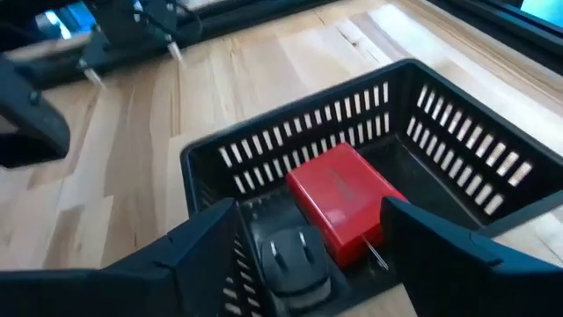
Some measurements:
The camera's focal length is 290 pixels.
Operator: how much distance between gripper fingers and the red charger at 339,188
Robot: 5.1 centimeters.
